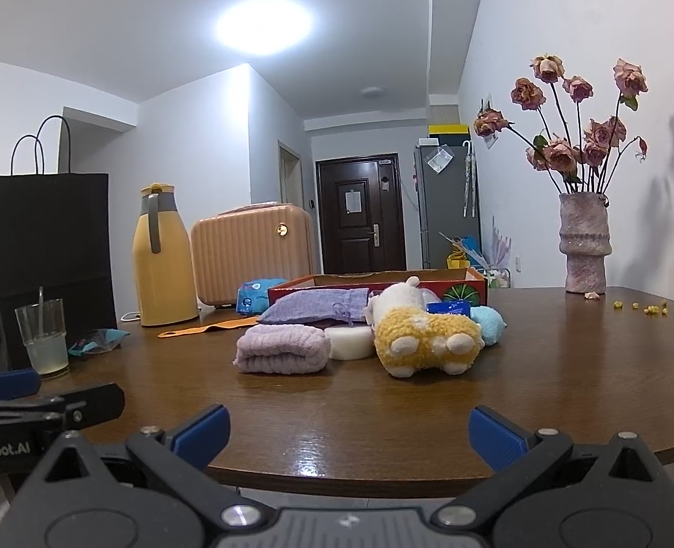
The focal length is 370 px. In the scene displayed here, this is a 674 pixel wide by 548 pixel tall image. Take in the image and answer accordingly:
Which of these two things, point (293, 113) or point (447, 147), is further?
point (293, 113)

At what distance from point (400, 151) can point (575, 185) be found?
449.5 cm

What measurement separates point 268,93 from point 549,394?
13.131 feet

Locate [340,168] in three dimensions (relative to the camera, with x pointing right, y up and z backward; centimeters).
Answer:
(4.8, 152.1, -512.7)

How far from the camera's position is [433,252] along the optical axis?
3.290m

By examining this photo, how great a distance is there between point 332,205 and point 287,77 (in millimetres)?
2099

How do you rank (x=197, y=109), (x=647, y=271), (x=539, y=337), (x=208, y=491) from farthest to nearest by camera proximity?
(x=197, y=109)
(x=647, y=271)
(x=539, y=337)
(x=208, y=491)

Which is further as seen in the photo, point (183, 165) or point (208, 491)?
point (183, 165)

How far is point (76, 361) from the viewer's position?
0.469 m

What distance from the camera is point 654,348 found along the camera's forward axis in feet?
1.009

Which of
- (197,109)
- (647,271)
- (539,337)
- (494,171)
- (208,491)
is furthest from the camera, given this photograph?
(197,109)

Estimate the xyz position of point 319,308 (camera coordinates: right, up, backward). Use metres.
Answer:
(-0.022, -0.042, -0.451)

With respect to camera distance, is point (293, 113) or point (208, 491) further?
point (293, 113)

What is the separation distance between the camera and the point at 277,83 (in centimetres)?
358.6

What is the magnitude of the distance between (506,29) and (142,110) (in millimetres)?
3443

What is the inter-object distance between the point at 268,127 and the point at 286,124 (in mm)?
639

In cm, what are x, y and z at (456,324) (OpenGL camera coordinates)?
(10.9, -4.4, -32.0)

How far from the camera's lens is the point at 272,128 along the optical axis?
3.645 meters

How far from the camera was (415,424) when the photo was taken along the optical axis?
0.783 ft

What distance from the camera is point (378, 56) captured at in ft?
10.278

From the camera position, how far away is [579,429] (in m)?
0.193

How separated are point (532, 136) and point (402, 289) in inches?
63.30

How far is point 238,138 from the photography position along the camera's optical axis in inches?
120.51
